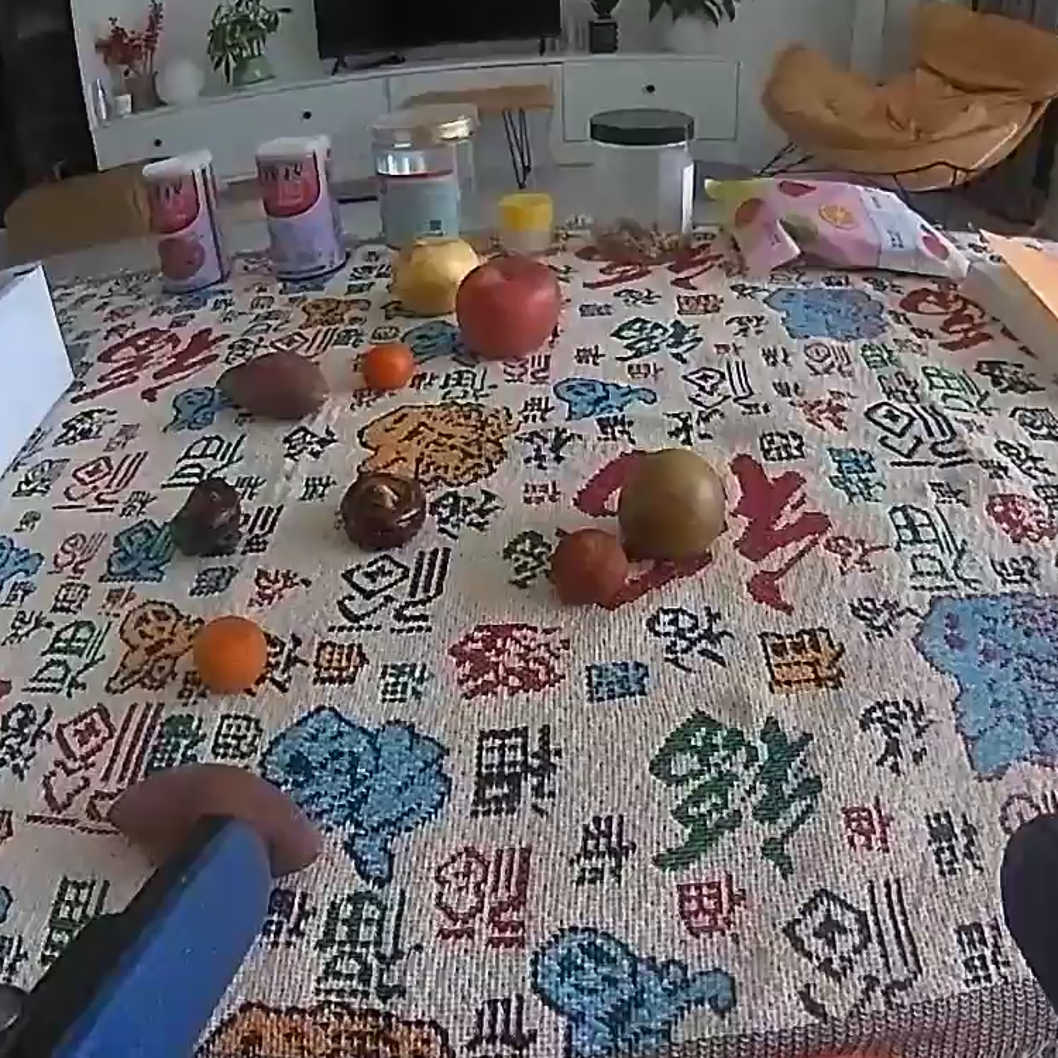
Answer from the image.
Q1. Along the viewing direction, how far away is the brown round fruit at 675,494 (meters)? Answer in a sentence.
A1. The brown round fruit at 675,494 sits about 0.373 metres away.

Q2. How wide does the brown round fruit at 675,494 measure (meters)? Tell me briefly.
A2. 0.047 metres or so.

Q3. How far back from the lens is the small orange at 229,646 (meters)? Tell me briefly.
A3. Somewhere near 0.323 metres.

